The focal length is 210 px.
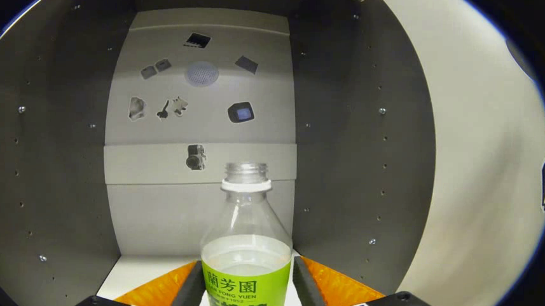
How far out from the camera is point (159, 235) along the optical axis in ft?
0.936

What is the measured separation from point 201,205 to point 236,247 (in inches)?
8.89

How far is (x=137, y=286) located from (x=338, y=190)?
337mm

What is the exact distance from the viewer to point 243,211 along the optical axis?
12.1 centimetres

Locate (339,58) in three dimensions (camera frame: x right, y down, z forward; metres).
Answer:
(0.102, -0.157, 0.257)

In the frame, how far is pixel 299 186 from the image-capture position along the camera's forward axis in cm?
36.0

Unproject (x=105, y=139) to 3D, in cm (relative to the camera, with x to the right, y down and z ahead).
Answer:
(-28.1, -3.3, 26.0)

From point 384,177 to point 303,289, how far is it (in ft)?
0.506

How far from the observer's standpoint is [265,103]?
36.9 cm

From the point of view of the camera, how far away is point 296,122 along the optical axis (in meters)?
0.383

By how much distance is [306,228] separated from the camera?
33.3 cm

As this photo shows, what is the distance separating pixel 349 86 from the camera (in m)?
0.246

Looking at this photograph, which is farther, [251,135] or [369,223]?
[251,135]

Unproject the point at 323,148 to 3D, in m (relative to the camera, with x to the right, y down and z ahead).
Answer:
(0.078, -0.009, 0.306)

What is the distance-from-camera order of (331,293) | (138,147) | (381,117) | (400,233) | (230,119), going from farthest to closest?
(230,119), (138,147), (381,117), (400,233), (331,293)

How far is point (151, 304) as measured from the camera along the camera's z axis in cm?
6.2

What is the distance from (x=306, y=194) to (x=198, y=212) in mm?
187

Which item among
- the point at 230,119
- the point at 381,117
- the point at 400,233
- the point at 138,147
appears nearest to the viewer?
the point at 400,233

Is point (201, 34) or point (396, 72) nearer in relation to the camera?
point (396, 72)

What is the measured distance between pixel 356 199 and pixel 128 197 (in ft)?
1.140

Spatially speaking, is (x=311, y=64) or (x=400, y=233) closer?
(x=400, y=233)

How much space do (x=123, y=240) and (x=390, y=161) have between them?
1.424 ft

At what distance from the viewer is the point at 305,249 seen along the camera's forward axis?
0.325 m
